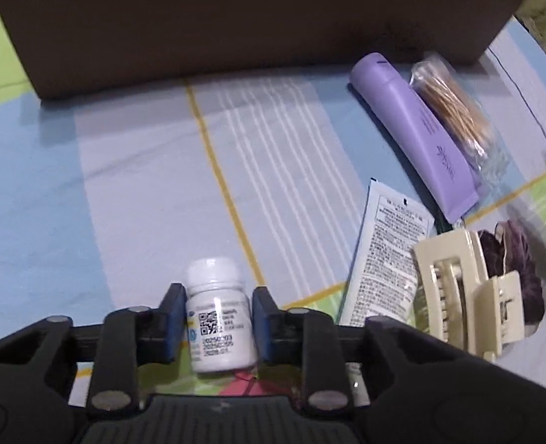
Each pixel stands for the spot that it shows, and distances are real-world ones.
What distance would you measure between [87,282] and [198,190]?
71 mm

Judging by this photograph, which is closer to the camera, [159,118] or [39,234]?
[39,234]

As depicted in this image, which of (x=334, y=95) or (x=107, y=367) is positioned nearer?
(x=107, y=367)

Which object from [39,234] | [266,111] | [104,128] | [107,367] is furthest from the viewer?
[266,111]

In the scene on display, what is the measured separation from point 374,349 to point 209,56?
17.0cm

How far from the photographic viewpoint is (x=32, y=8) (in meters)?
0.116

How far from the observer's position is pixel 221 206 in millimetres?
184

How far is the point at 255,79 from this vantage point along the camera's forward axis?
0.209 meters

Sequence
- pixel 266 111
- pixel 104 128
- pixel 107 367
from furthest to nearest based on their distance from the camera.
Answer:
pixel 266 111 → pixel 104 128 → pixel 107 367

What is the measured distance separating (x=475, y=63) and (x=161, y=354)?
31.9cm

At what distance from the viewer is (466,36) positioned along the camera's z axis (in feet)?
0.723

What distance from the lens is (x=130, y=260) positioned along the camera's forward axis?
16.6 cm

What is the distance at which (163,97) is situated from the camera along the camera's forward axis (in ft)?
0.635

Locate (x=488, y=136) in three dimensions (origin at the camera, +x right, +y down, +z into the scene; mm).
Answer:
(144, -53, 210)

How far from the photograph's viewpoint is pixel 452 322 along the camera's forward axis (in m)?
0.161

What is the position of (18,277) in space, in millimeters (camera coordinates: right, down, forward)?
(-123, 29, 150)

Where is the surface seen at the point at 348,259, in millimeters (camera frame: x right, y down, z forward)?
(39, 19, 189)

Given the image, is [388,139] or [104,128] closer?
[104,128]

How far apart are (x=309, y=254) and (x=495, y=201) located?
14.1cm

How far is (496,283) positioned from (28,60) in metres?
0.242

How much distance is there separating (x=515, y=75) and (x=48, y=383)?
0.401 meters

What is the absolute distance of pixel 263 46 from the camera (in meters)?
0.192

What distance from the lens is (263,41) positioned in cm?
18.8
